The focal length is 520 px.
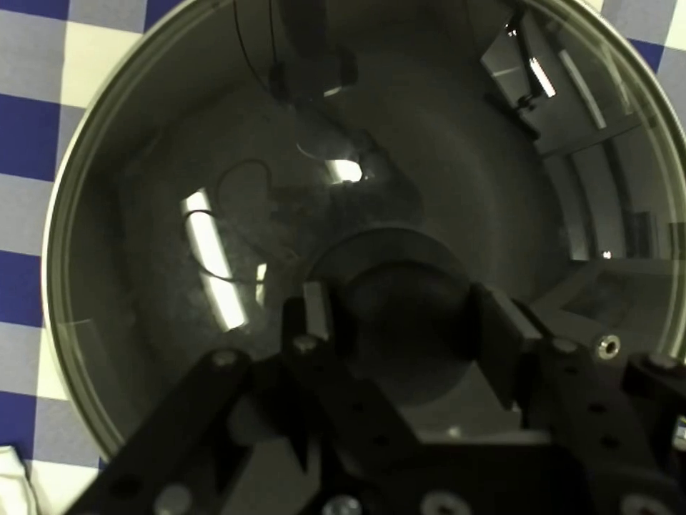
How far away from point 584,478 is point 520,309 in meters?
0.08

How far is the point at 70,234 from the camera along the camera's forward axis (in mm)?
196

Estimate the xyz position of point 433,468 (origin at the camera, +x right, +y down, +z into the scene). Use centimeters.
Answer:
(1.4, 3.2, 8.1)

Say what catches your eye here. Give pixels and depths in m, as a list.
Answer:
- round black knob [394, 335]: 0.155 m

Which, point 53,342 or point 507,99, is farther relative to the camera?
point 507,99

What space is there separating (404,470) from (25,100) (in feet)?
0.96

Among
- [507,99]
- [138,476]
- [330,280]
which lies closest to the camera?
[138,476]

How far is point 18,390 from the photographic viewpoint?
1.002 feet

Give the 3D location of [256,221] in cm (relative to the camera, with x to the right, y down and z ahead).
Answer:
(-4.5, -1.9, 27.0)

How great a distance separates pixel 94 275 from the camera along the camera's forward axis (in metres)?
0.22

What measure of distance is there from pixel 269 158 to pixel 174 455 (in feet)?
0.65

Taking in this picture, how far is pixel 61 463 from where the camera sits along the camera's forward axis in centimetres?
31.7

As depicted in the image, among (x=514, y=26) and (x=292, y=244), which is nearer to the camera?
(x=514, y=26)

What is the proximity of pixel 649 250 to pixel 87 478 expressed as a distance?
0.33 m

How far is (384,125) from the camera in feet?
0.88

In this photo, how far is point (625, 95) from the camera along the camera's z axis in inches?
8.00

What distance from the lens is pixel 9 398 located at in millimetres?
306

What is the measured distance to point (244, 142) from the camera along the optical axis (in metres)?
0.26
